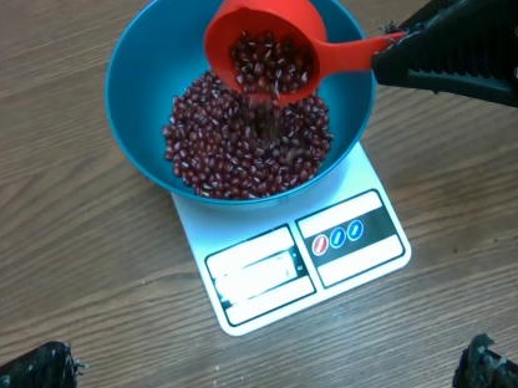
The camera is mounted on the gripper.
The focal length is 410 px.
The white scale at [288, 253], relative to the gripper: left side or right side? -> Right.
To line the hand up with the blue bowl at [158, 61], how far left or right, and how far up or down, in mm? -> 81 millimetres to the left, then 50 millimetres up.
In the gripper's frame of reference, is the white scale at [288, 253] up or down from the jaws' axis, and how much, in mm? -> 79 millimetres down.
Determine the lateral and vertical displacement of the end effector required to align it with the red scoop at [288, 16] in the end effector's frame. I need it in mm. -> 8 millimetres to the right, then 76 millimetres up.
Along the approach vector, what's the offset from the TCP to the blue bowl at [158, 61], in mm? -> 241 millimetres.
